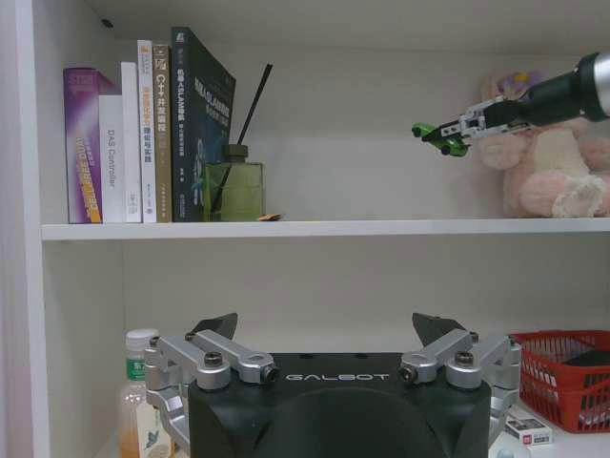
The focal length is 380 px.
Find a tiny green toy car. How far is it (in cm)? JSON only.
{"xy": [452, 147], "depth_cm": 49.4}
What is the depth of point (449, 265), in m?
0.733
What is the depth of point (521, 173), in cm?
63.3
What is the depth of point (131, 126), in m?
0.487
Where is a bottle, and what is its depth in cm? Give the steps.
Position in the image: (233, 180)
Opposite edges: (206, 182), (262, 182)
Span in pixels = 262 − 206 = 56 px
Actual span ≈ 8.4 cm
Distance = focal length × actual span ÷ span in pixels = 380 × 8.4 ÷ 56 = 57.0 cm
